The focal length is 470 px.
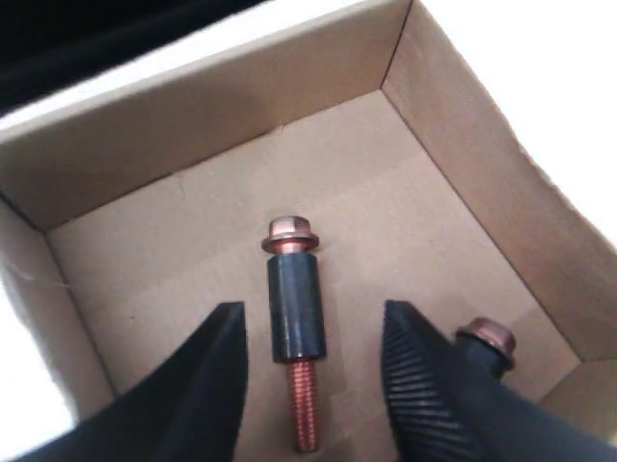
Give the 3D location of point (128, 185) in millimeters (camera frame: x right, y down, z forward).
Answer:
(-68, -10, 181)

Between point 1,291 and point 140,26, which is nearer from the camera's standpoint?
point 1,291

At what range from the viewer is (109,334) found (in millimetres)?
166

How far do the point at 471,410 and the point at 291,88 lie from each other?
140mm

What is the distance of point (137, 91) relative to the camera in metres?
0.144

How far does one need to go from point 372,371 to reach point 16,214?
0.134 m

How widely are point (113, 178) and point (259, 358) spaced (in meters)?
0.083

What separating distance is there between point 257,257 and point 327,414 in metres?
0.061

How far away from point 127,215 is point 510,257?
0.503 feet

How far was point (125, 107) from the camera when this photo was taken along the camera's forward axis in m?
0.146

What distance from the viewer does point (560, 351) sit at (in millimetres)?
187

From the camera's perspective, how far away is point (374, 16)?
176 millimetres

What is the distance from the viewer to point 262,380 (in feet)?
0.548

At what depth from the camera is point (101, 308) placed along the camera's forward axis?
16.9 centimetres

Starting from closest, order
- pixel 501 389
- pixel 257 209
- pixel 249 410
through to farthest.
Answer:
pixel 501 389 < pixel 249 410 < pixel 257 209

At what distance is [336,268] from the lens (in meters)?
0.188

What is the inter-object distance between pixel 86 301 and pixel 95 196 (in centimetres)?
3.8

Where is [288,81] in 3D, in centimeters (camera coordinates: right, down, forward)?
(-0.8, -4.9, 17.9)

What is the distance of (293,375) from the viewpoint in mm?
158

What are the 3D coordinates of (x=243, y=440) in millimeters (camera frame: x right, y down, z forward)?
(-22, 76, 159)

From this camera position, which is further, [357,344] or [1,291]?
[357,344]

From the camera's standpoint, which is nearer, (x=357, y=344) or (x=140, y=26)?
(x=357, y=344)

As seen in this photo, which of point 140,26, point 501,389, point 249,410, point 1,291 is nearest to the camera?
point 501,389
